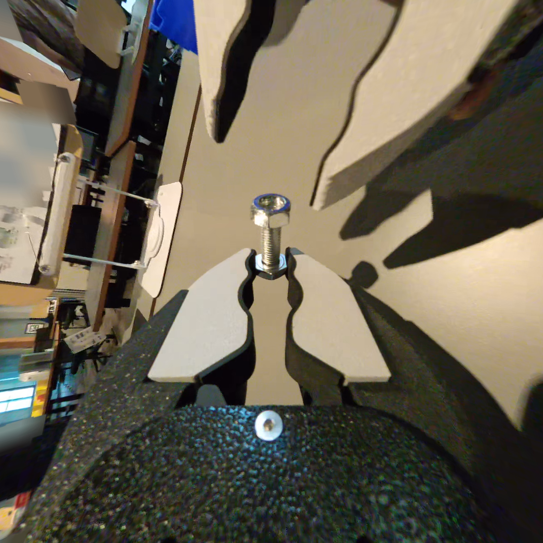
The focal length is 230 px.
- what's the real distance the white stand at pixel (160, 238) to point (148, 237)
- 11.0 centimetres
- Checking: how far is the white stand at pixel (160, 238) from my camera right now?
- 44.7 centimetres
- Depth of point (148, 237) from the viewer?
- 53.1 centimetres
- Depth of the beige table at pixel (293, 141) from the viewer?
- 22.2 centimetres
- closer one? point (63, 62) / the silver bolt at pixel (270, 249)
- the silver bolt at pixel (270, 249)
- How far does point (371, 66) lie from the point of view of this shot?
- 6.2 centimetres
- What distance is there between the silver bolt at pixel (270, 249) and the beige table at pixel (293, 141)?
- 16.2 centimetres
